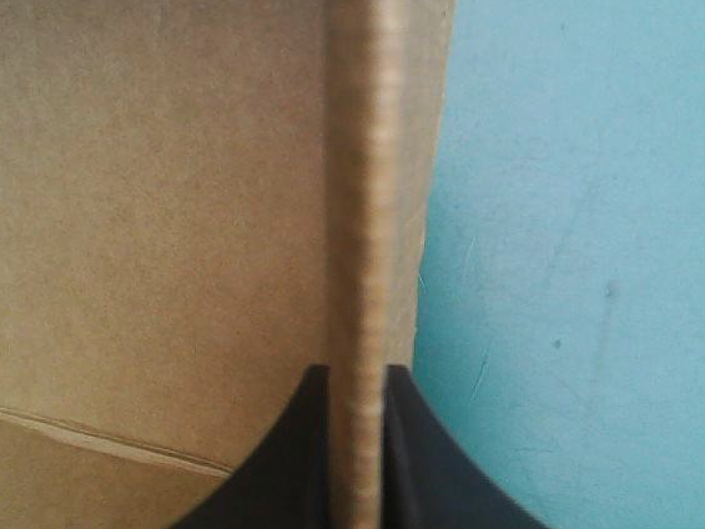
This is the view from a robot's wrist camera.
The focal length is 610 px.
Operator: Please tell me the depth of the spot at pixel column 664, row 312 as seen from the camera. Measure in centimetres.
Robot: Depth: 30.9 centimetres.
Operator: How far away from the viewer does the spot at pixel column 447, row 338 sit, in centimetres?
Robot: I'd say 32.0 centimetres.
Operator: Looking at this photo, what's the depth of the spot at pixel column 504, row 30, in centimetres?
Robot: Close to 33.5 centimetres.
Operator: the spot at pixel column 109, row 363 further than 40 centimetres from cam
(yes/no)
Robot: no
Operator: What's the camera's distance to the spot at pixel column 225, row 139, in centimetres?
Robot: About 17.5 centimetres from the camera.
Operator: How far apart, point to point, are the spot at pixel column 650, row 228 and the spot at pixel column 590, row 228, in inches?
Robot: 1.1 inches
